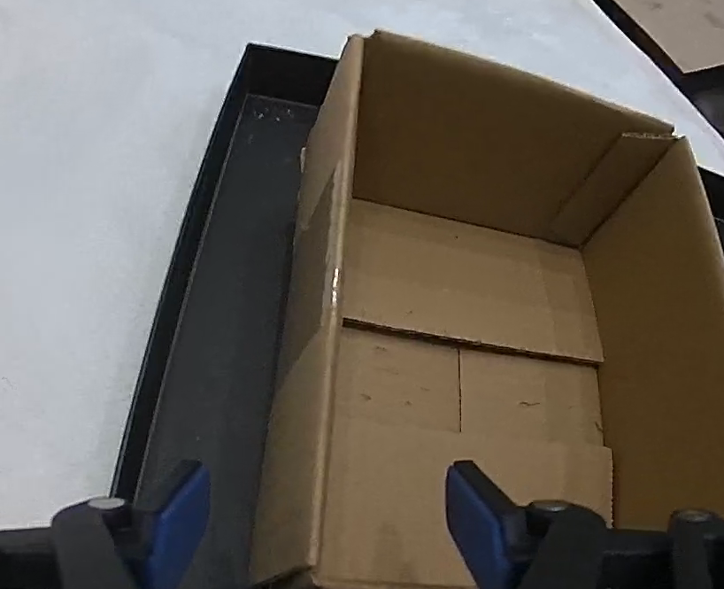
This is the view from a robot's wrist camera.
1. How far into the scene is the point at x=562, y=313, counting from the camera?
301 mm or so.
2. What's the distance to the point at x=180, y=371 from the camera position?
It's roughly 256 mm from the lens.
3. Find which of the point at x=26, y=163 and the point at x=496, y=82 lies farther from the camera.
It's the point at x=26, y=163.
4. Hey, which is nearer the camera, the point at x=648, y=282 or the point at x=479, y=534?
The point at x=479, y=534.
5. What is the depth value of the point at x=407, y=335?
I'd estimate 279 mm.
